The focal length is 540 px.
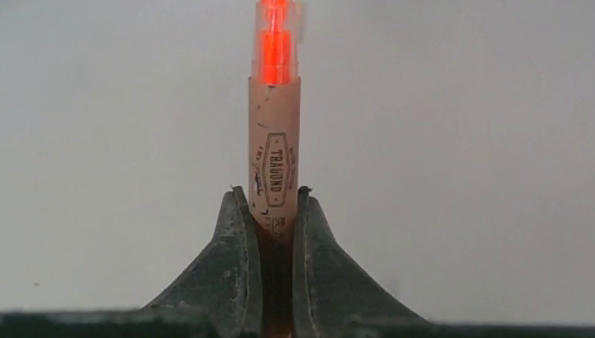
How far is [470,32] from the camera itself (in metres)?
0.46

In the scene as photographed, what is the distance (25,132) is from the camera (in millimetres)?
353

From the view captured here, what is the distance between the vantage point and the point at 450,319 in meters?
0.34

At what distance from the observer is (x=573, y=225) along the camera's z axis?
1.281 feet

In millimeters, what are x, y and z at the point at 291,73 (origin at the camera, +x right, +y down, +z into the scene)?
(-1, -19, 109)

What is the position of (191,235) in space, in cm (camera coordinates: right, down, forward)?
(-6.7, 4.1, 34.0)

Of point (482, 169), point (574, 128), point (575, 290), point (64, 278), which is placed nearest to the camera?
point (64, 278)

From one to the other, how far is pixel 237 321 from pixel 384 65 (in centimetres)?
38.1

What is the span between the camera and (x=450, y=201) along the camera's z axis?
0.38 meters

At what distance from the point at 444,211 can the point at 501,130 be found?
91mm

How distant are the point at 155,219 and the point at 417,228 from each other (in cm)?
17.3

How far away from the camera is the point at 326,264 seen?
0.312ft

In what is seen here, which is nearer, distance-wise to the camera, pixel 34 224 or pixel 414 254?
pixel 34 224

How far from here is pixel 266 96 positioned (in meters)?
0.11

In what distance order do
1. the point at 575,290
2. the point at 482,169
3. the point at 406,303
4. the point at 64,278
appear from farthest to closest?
1. the point at 482,169
2. the point at 575,290
3. the point at 406,303
4. the point at 64,278

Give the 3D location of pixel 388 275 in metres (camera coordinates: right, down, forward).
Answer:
(0.058, 0.068, 0.350)

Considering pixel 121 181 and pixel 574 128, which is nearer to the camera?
pixel 121 181

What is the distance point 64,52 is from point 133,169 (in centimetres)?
11.0

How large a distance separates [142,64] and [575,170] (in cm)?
33.4

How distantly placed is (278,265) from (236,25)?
35.6cm

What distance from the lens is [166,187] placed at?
35.1 cm

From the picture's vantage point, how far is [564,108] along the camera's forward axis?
441 mm
